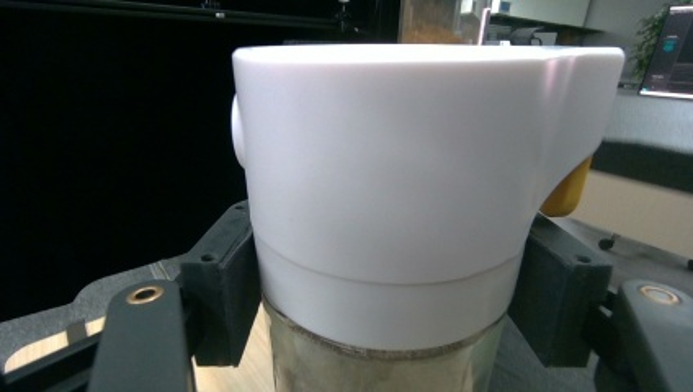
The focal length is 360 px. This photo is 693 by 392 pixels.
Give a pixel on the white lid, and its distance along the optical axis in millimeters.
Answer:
[409,188], 52 millimeters

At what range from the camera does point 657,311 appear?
2.33 inches

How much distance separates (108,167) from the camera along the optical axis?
1.108 meters

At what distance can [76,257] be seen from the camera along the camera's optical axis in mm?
1134

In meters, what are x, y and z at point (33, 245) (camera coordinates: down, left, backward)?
(0.150, 0.935, -1.054)

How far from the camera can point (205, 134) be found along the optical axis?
1245 millimetres

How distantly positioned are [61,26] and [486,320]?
1237 mm

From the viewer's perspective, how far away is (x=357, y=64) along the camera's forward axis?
0.045 metres

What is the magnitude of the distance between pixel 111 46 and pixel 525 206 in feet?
4.091

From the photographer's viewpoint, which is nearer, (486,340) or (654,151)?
(486,340)

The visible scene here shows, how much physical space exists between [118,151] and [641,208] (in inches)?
72.71

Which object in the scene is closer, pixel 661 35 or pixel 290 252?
pixel 290 252

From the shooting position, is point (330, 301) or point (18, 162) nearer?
point (330, 301)

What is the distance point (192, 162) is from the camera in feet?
4.107

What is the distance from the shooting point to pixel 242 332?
79mm

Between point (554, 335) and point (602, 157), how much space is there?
1647 millimetres

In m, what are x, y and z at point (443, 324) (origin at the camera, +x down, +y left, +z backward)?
(0.023, -0.018, -0.064)

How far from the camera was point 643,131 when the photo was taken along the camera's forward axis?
50.97 inches
